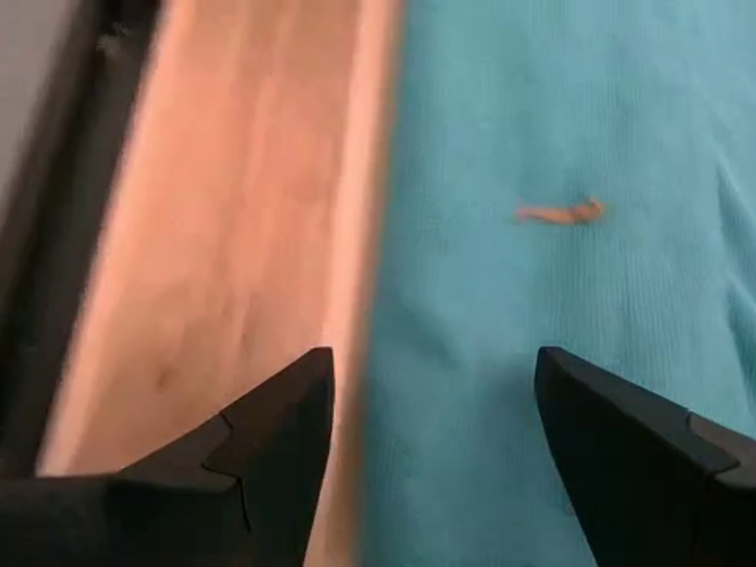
Gripper aimed at the cloth near column 684, row 109, within 2 inches?
(A) Yes
(B) No
(B)
gripper pushed 2 inches where it points... still short of the cloth near column 684, row 109?
(A) Yes
(B) No
(A)
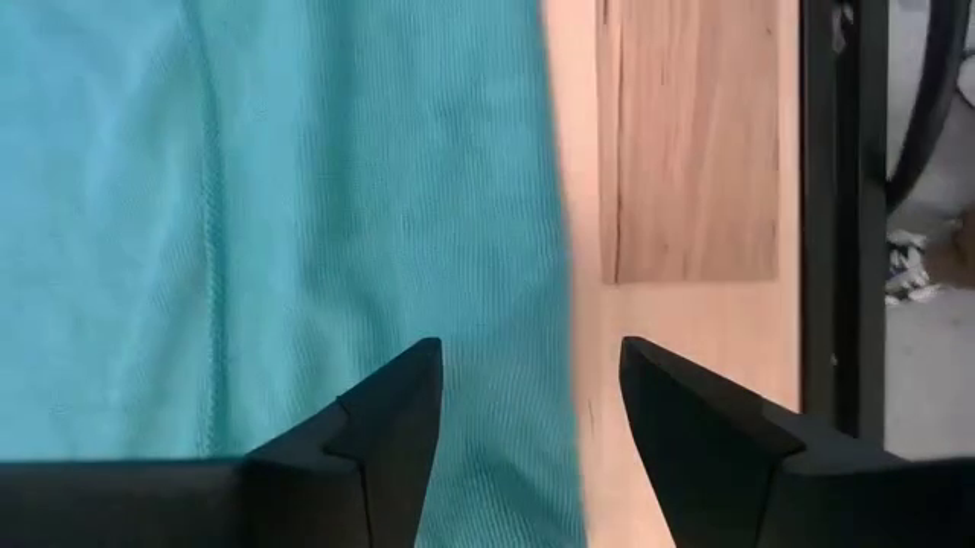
Gripper aimed at the cloth near column 279, row 203, within 2 inches?
(A) No
(B) Yes
(A)
gripper pushed 5 inches where it points... still short of the cloth near column 279, row 203?
(A) No
(B) Yes
(A)
